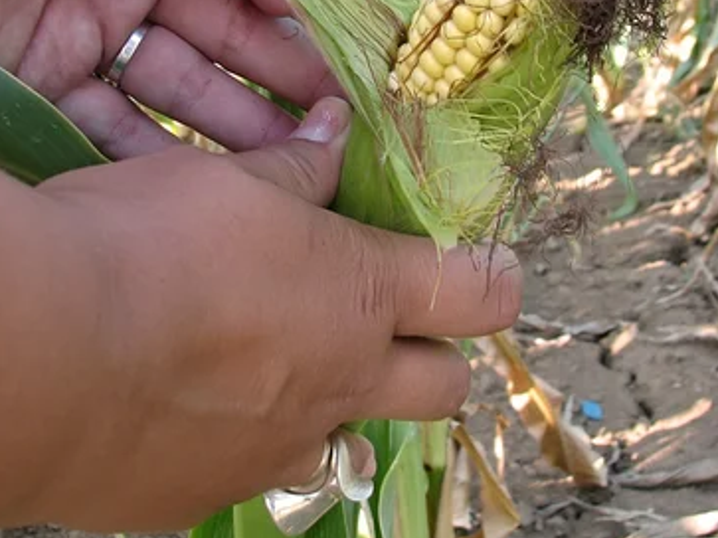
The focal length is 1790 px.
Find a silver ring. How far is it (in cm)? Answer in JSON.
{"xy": [319, 489], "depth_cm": 56.7}
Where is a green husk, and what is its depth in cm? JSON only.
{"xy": [511, 103], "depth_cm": 52.7}
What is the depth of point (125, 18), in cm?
64.4
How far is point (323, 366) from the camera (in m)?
0.50
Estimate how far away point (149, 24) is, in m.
0.65
